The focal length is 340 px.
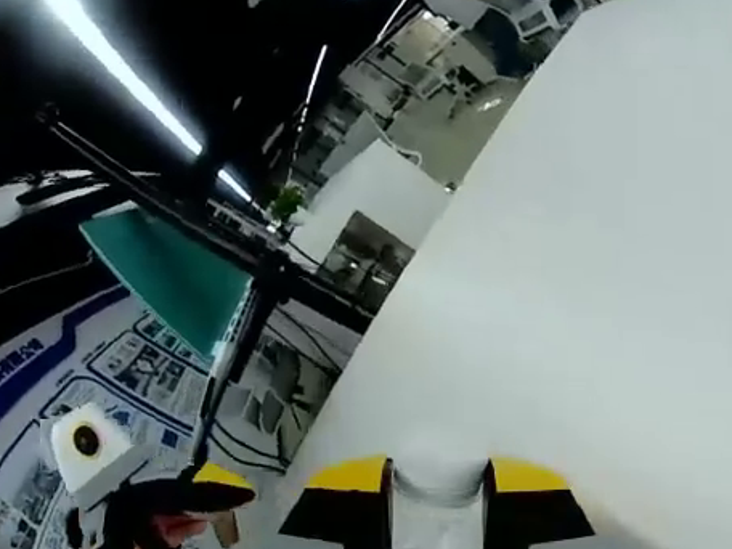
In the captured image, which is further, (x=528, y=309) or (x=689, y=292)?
(x=528, y=309)

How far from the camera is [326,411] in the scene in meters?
0.415

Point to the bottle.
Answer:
(435, 485)

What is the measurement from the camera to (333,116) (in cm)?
491.4

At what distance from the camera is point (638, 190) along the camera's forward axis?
0.170 m

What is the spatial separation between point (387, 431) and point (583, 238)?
0.743ft

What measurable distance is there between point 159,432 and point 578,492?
2.636m

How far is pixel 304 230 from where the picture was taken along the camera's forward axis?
90.98 inches

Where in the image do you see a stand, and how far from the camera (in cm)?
(166,275), 40.8 cm

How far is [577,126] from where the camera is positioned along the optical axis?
0.886ft

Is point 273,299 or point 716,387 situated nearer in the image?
point 716,387

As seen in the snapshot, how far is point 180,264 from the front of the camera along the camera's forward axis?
0.462 meters

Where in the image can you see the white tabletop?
[670, 252]

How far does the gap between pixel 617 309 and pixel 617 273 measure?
0.082ft

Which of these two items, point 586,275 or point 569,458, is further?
point 586,275

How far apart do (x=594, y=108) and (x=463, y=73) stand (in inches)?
168.07

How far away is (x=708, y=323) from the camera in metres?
0.094

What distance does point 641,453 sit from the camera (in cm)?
9.5

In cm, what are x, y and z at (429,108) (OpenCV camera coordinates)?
(76.5, -228.0, 417.3)

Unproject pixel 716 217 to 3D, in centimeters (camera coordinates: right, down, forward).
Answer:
(18.5, -3.9, 10.7)
